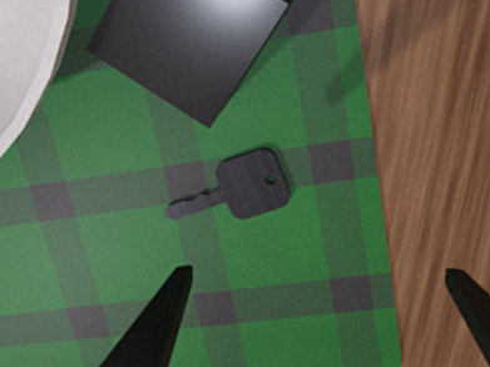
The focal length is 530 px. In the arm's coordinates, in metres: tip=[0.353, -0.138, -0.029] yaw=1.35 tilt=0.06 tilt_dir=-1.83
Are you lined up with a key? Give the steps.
Key: pixel (241, 187)
Going straight down, the gripper lands at: (316, 195)
Gap right in the picture ≈ -0.026 m
Gap up in the picture ≈ 0.003 m
Picture right, in the arm's axes = (cos(yaw), sin(yaw)) = (cos(1.35), sin(1.35)) = (0.219, 0.976)
Picture up, in the arm's axes = (-sin(yaw), cos(yaw)) = (-0.976, 0.219)
Move = gap right × picture right + gap up × picture up = -0.026 × (0.219, 0.976) + 0.003 × (-0.976, 0.219) = (-0.009, -0.025) m
Goal = tip + move = (0.353, -0.138) + (-0.009, -0.025) = (0.344, -0.163) m
Distance to move = √((-0.009)² + (-0.025)²) = 0.027 m
Lined up (within 0.02 m)? 0.027 ≥ 0.02, so no
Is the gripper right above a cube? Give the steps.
Cube: pixel (187, 21)
Going straight down, the gripper lands at: (316, 195)
Gap right in the picture ≈ -0.034 m
Gap up in the picture ≈ 0.062 m
Picture right, in the arm's axes = (cos(yaw), sin(yaw)) = (cos(1.35), sin(1.35)) = (0.219, 0.976)
Picture up, in the arm's axes = (-sin(yaw), cos(yaw)) = (-0.976, 0.219)
Move = gap right × picture right + gap up × picture up = -0.034 × (0.219, 0.976) + 0.062 × (-0.976, 0.219) = (-0.068, -0.020) m
Goal = tip + move = (0.353, -0.138) + (-0.068, -0.020) = (0.285, -0.158) m
Distance to move = √((-0.068)² + (-0.020)²) = 0.071 m
Lined up (within 0.02 m)? 0.071 ≥ 0.02, so no
